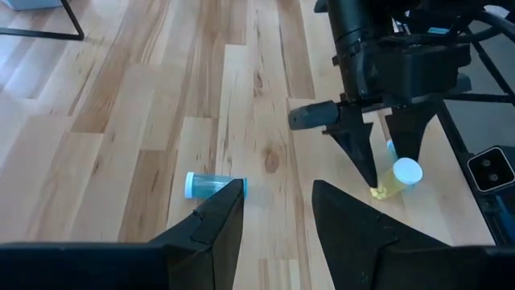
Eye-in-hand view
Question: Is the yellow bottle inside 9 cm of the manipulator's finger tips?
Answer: No

